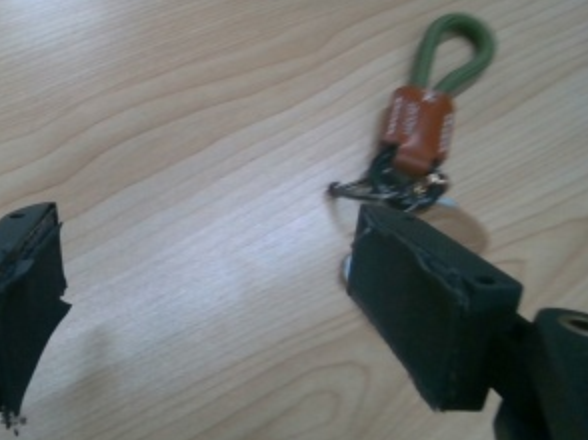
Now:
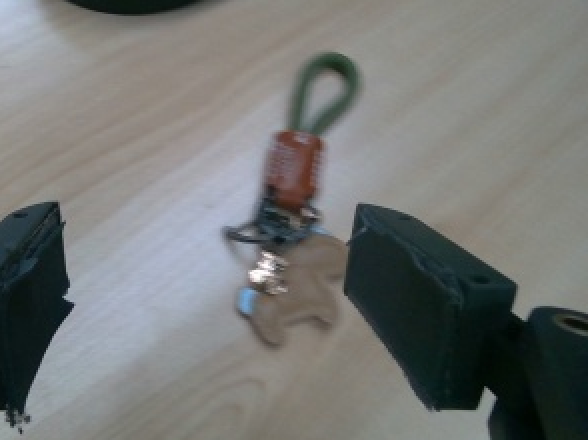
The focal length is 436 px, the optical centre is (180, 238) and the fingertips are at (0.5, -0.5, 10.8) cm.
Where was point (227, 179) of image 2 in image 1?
[336, 131]
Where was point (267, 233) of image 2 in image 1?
[381, 193]
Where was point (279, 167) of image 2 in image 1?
[401, 124]
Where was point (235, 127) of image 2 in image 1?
[350, 77]
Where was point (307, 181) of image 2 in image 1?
[434, 142]
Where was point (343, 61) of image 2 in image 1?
[475, 26]
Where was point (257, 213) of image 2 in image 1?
[371, 171]
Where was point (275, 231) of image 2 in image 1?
[391, 193]
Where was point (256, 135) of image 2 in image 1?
[376, 89]
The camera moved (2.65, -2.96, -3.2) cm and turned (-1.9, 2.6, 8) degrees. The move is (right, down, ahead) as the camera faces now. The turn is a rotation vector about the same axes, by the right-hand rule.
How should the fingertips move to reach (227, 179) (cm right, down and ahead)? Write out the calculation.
Same point in image 1: (336, 131)
Lens distortion: small
Without the rotation = (336, 131) rotated by (1.9, -2.6, -8) degrees = (298, 98)
Parallax in y = 98 - 179 = -81 px
Pixels from centre = 98 - 238 = -140 px
Depth = (focal length · move down - pixels from centre · move ahead) / parallax = (436 · (-2.96) - (-140) · (-3.2)) / (-81) = (-1290.56 - 448) / (-81) = -1738.56 / (-81) = 21.5 cm
Right of the camera = (x - centre x) · depth / focal length = (227 - 180) · 21.5 / 436 = 2.3 cm
Down from the camera = (y - centre y) · depth / focal length = (179 - 238) · 21.5 / 436 = -2.9 cm
From the fingertips = (right, down, depth) - fingertips = (2.3, -2.9, 21.5) - (0.5, -0.5, 10.8) = (1.8, -2.4, 10.7) cm
Would closing now pinch that exact spot? no
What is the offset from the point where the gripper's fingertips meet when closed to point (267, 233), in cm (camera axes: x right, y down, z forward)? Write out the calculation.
Same point in image 1: (381, 193)
Lens distortion: small
Without the rotation = (381, 193) rotated by (1.9, -2.6, -8) degrees = (349, 154)
Parallax in x = 349 - 267 = 82 px
Pixels from centre = 349 - 180 = 169 px
Depth = (focal length · move right - pixels from centre · move ahead) / parallax = (436 · 2.65 - 169 · (-3.2)) / 82 = (1155.4 - (-540.8)) / 82 = 1696.2 / 82 = 20.7 cm
Right of the camera = (x - centre x) · depth / focal length = (267 - 180) · 20.7 / 436 = 4.1 cm
Down from the camera = (y - centre y) · depth / focal length = (233 - 238) · 20.7 / 436 = -0.2 cm
From the fingertips = (right, down, depth) - fingertips = (4.1, -0.2, 20.7) - (0.5, -0.5, 10.8) = (3.6, 0.3, 9.9) cm
Would closing now pinch that exact spot? no
